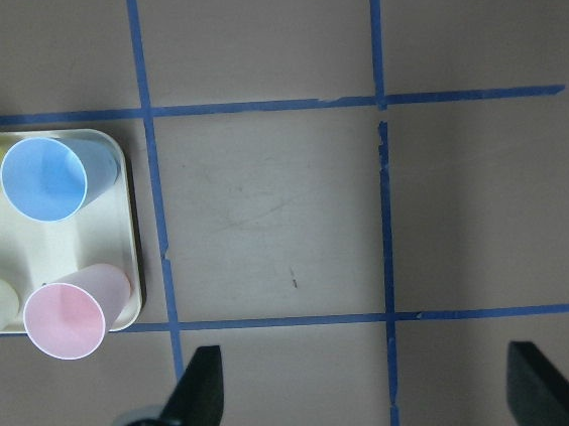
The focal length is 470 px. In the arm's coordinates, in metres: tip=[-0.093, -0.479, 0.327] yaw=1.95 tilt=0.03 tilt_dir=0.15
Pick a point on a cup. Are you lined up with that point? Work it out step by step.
Cup: at (71, 312)
Where the gripper would land: (341, 195)
Offset right in the picture ≈ -0.281 m
Offset up in the picture ≈ -0.111 m
Picture right, in the arm's axes = (cos(yaw), sin(yaw)) = (cos(1.95), sin(1.95)) = (-0.370, 0.929)
Picture up, in the arm's axes = (-sin(yaw), cos(yaw)) = (-0.929, -0.370)
Move = offset right * picture right + offset up * picture up = -0.281 * (-0.370, 0.929) + (-0.111) * (-0.929, -0.370) = (0.207, -0.220) m
Goal = tip + move = (-0.093, -0.479) + (0.207, -0.220) = (0.114, -0.699) m
Length of the move = sqrt(0.207^2 + (-0.220)^2) = 0.302 m
Lined up (within 0.02 m)? 0.302 >= 0.02, so no
